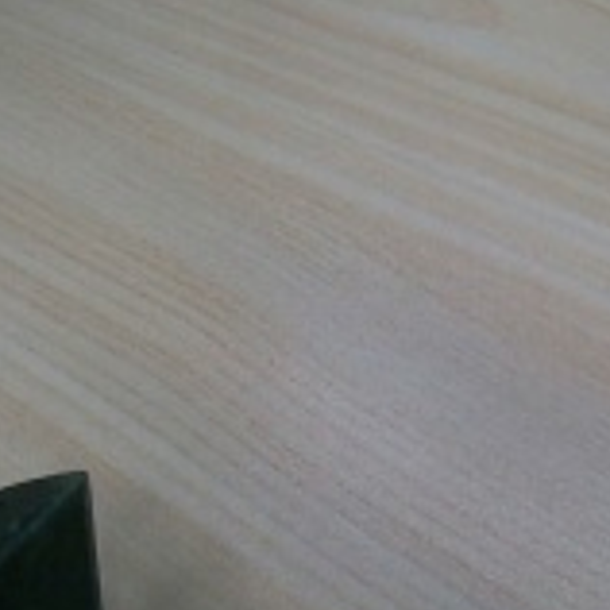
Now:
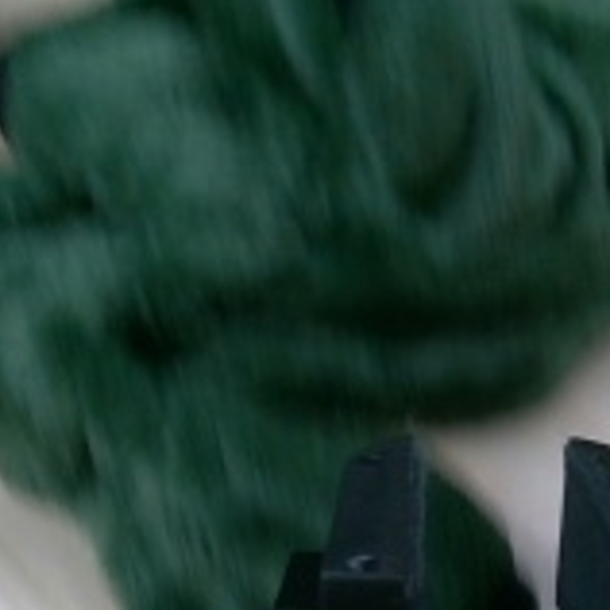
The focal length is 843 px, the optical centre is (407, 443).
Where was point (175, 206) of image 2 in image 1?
out of view
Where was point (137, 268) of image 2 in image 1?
out of view
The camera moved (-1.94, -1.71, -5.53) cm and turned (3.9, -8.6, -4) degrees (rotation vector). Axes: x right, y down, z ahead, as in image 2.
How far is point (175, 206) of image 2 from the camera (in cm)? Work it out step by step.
In image 1: out of view, so can't triangulate
Estimated depth ≈ 16.2 cm
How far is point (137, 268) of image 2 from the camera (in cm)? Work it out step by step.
In image 1: out of view, so can't triangulate
Estimated depth ≈ 16.6 cm
